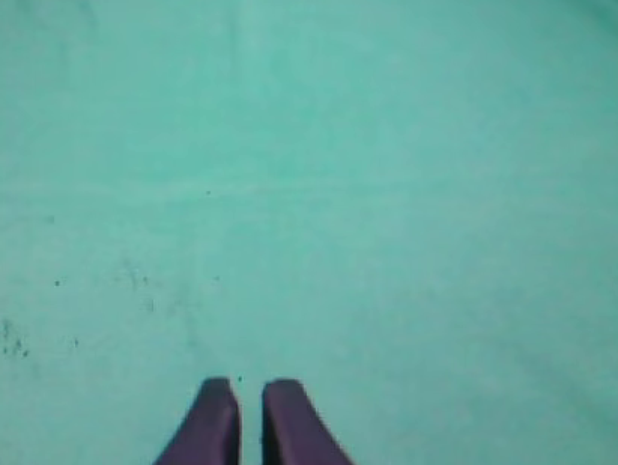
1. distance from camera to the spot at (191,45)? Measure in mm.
545 mm
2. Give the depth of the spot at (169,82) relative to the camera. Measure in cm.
50.5 cm
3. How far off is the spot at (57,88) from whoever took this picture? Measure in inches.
20.3 in
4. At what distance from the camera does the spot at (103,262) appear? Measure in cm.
36.5 cm
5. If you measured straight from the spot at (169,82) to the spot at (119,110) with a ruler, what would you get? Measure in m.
0.044 m
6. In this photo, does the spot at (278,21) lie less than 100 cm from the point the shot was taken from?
yes
